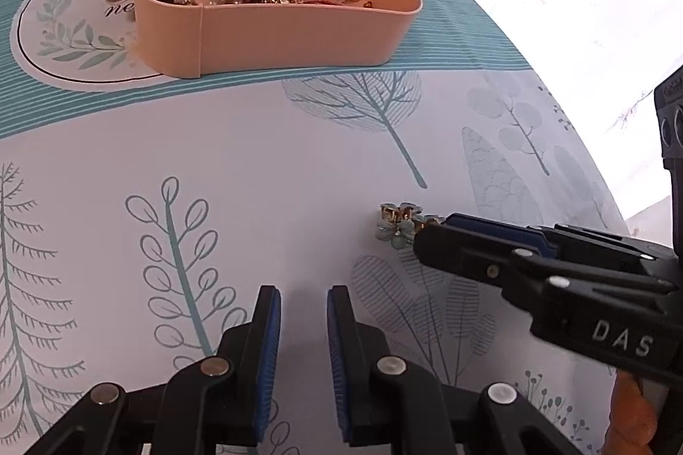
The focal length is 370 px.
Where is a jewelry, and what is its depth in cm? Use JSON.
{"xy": [398, 223], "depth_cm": 16.8}
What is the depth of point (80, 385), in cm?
11.2
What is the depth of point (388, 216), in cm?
17.0
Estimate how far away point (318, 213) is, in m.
0.171
